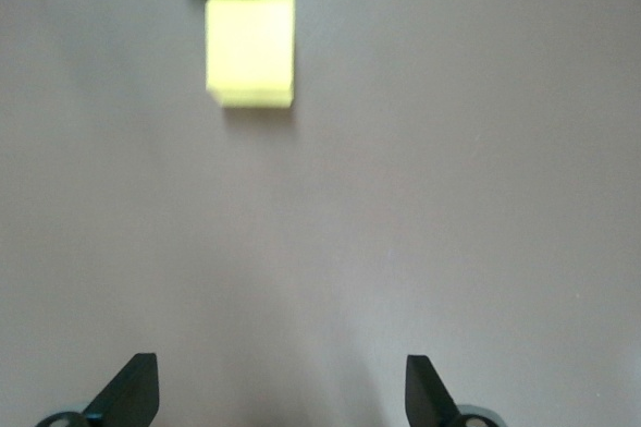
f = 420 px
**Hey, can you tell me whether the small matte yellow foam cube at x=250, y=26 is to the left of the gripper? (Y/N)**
Y.

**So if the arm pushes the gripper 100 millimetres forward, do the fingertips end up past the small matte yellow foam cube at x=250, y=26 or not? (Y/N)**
N.

